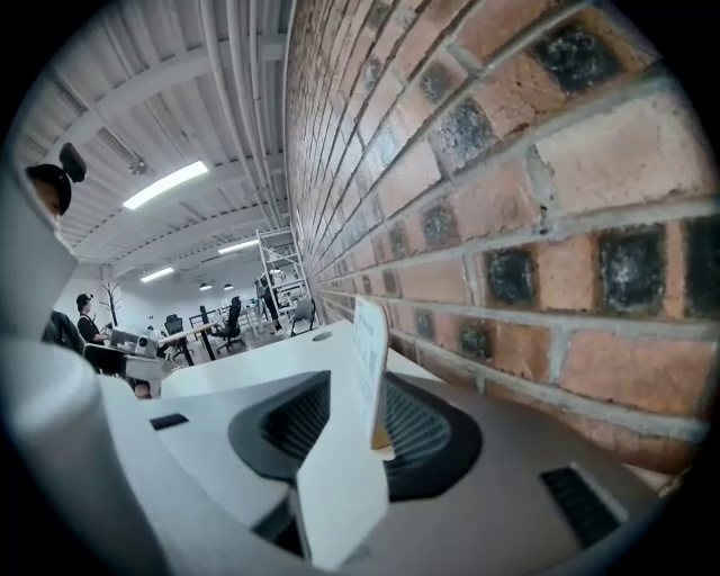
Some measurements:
camera to the surface at x=360, y=152 distance pls
Round it. Answer in a sentence. The camera is 24cm from the surface at x=360, y=152.
how far away is the surface at x=357, y=167 from the surface at x=280, y=180
Round it. Tell me briefly. approx 296cm
Depth of the surface at x=280, y=180 from the viewer? Round it. Tell me briefly. About 240cm from the camera.
I want the one farther from the camera, the surface at x=349, y=442 or the surface at x=295, y=261. Answer in a sentence. The more distant is the surface at x=295, y=261.
Estimate the camera's range to the surface at x=357, y=167. Round it. Tell me briefly. Depth: 26cm.
Compute the depth of the surface at x=443, y=318 in camera coordinates. Round it. Tell me briefly. Looks like 18cm.
